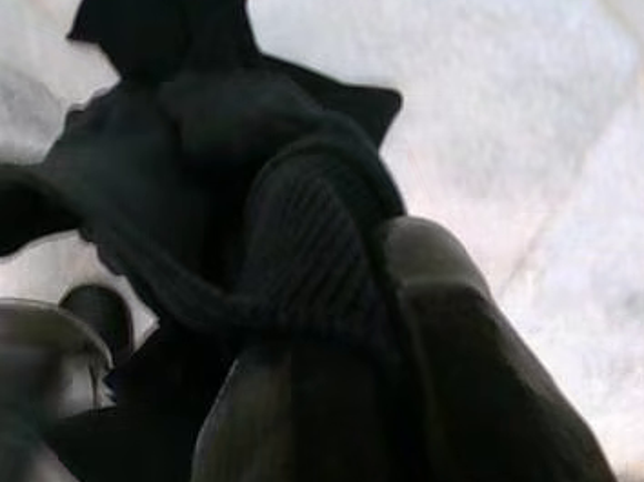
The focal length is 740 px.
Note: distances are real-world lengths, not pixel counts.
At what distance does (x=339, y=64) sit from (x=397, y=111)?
6.3 cm

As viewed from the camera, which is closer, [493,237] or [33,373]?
[33,373]

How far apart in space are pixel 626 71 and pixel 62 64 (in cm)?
47.8

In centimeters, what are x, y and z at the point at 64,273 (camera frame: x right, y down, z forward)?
(-21.0, 2.7, 58.4)

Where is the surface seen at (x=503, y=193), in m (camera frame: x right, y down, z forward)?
(0.154, -0.039, 0.661)

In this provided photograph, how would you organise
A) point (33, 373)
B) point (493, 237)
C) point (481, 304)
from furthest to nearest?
point (493, 237)
point (33, 373)
point (481, 304)

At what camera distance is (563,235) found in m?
0.676

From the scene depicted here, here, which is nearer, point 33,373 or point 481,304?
point 481,304

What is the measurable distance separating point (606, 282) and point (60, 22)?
516 mm

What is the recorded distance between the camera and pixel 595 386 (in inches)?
27.17

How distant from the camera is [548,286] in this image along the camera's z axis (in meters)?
0.675

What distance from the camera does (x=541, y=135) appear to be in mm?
666

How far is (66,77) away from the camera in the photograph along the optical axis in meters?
0.580

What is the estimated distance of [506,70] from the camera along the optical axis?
65.6 centimetres

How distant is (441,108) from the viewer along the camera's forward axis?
2.117ft

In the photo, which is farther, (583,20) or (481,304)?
(583,20)

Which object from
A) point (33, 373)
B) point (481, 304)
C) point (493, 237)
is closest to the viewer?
point (481, 304)

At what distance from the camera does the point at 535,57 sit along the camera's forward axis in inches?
26.05

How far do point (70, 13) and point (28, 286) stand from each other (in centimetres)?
22.2

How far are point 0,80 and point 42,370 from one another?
38.6 centimetres

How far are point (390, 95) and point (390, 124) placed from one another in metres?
0.024

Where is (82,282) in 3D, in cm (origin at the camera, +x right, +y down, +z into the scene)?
(-19.6, 3.5, 59.0)

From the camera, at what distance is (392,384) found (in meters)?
0.061
